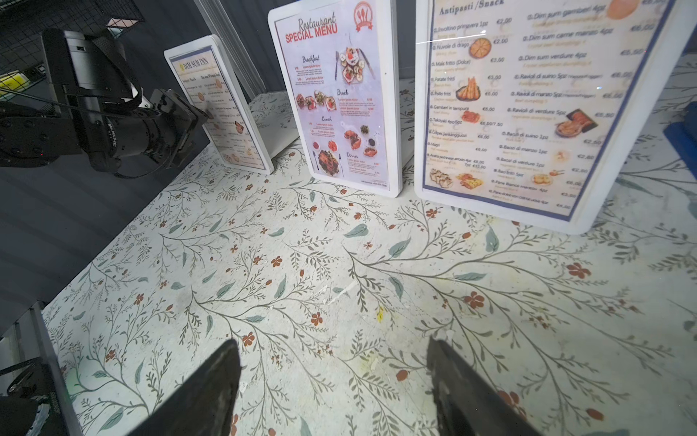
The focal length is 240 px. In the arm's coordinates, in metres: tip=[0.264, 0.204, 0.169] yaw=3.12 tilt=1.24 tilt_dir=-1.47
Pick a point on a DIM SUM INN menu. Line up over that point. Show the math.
DIM SUM INN menu: at (533, 67)
Where the gripper would land: (402, 410)
Gap right in the picture ≈ 0.157 m
Gap up in the picture ≈ 0.183 m
Picture right, in the arm's axes = (cos(yaw), sin(yaw)) = (cos(3.12), sin(3.12)) = (-1.000, 0.022)
Picture up, in the arm's axes = (-sin(yaw), cos(yaw)) = (-0.022, -1.000)
Move = gap right × picture right + gap up × picture up = 0.157 × (-1.000, 0.022) + 0.183 × (-0.022, -1.000) = (-0.161, -0.180) m
Target = tip + move = (0.264, 0.204) + (-0.161, -0.180) = (0.103, 0.024) m
Distance to move = √((-0.161)² + (-0.180)²) = 0.241 m
Lined up before moving (within 0.02 m)? 0.241 ≥ 0.02, so no
